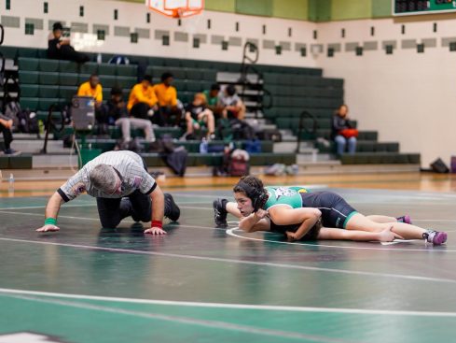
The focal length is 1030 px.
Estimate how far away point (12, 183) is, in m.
18.531
